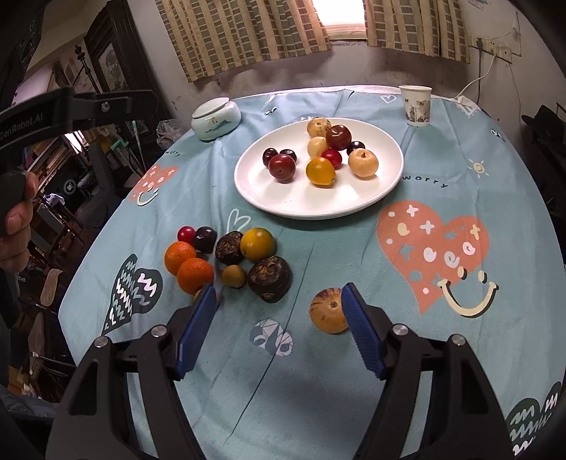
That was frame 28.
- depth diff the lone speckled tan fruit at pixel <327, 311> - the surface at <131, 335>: -2.1 in.
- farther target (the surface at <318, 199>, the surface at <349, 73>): The surface at <349, 73>.
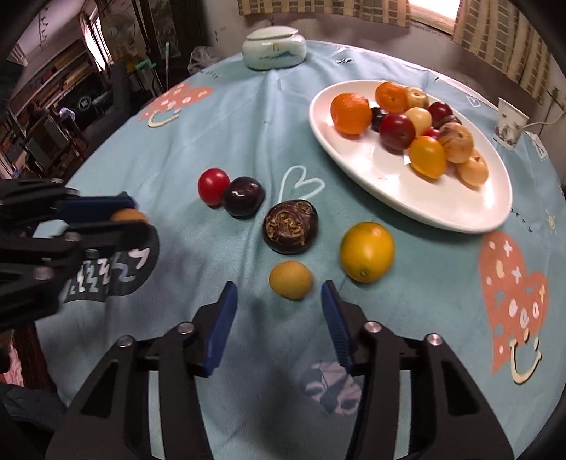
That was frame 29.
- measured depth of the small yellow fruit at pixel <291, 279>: 5.2 in.
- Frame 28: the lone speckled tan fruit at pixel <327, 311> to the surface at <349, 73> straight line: 43.7 in.
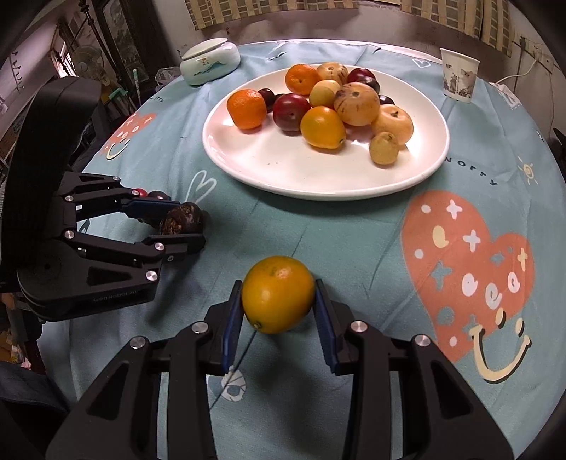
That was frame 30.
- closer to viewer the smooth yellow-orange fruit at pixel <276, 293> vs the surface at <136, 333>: The smooth yellow-orange fruit at pixel <276, 293>.
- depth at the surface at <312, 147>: 7.5 in.
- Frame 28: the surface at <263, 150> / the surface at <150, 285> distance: 11.5 in.
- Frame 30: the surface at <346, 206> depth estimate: 6.2 in.
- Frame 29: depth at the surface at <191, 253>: 6.6 in.
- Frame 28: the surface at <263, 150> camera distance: 14.6 in.
